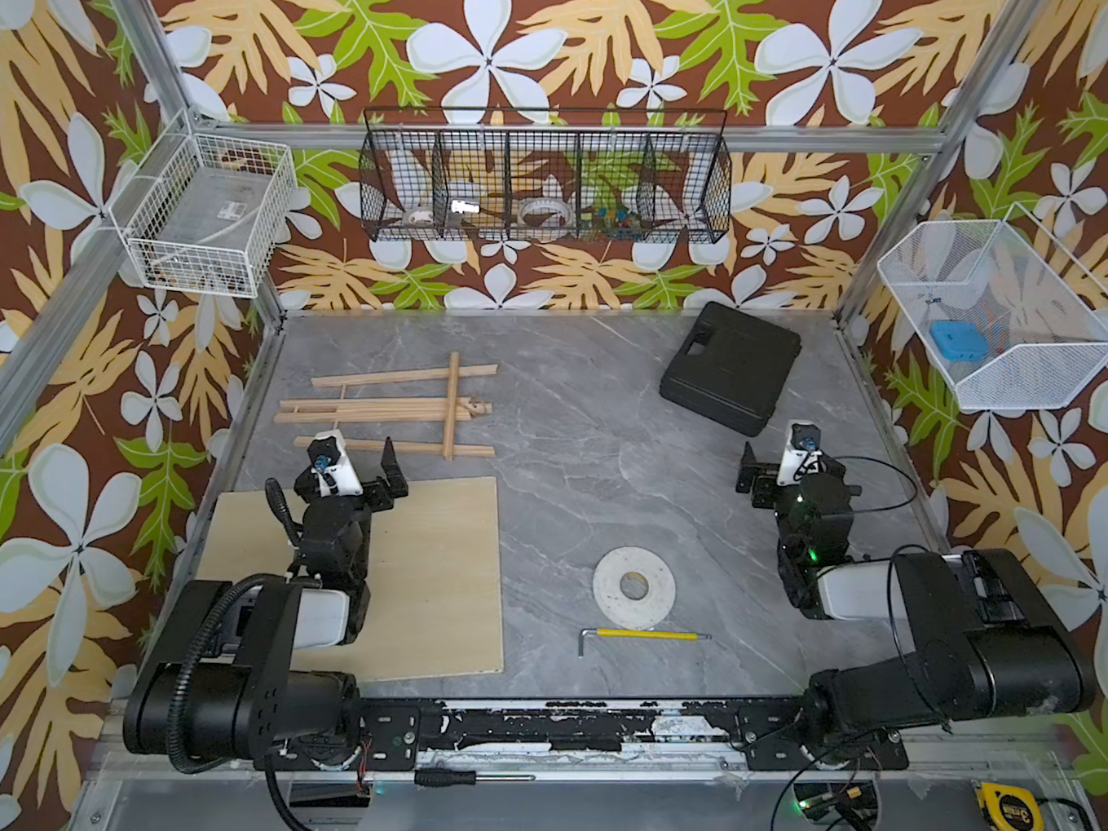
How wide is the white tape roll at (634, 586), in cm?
11.3
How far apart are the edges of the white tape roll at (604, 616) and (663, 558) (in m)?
0.123
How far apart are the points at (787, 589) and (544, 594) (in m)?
0.336
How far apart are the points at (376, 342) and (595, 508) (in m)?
0.545
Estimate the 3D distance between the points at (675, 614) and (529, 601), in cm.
21.1
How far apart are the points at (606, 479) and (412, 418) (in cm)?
35.9
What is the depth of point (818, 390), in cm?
112.7
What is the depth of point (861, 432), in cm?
106.4
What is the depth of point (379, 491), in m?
0.799
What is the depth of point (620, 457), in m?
1.021
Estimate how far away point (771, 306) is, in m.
1.262
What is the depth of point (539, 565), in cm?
90.1
